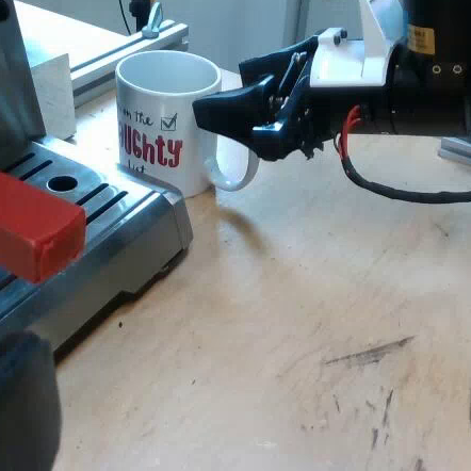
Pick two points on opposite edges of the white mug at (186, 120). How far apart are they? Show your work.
Physical span ≈ 11.8 cm
Edge pixels: (184, 53), (190, 196)
Apparent span = √((190 − 184)² + (196 − 53)²) = 143 px
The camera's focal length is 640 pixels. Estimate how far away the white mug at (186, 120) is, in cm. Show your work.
Distance from the camera = focal length × physical span / apparent span = 640 × 11.8 / 143 = 52.8 cm
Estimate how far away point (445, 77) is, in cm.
37.7
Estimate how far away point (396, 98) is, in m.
0.40
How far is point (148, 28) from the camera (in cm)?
71.6
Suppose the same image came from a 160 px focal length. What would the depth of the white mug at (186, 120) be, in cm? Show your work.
Distance from the camera = focal length × physical span / apparent span = 160 × 11.8 / 143 = 13.2 cm
